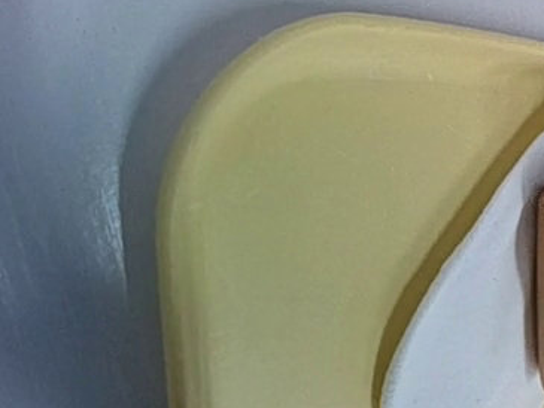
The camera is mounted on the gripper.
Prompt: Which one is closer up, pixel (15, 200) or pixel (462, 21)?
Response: In the comparison between pixel (15, 200) and pixel (462, 21), the closer to the camera is pixel (15, 200).

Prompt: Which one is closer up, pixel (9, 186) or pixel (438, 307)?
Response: In the comparison between pixel (9, 186) and pixel (438, 307), the closer to the camera is pixel (9, 186).

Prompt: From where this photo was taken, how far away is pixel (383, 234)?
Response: The camera is separated from pixel (383, 234) by 10.8 centimetres.

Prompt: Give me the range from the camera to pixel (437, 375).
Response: From where the picture was taken, pixel (437, 375) is about 12.1 centimetres away.

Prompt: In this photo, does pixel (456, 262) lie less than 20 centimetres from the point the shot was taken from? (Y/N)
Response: Y

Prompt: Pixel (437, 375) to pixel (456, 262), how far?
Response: distance from pixel (437, 375) to pixel (456, 262) is roughly 3.0 centimetres

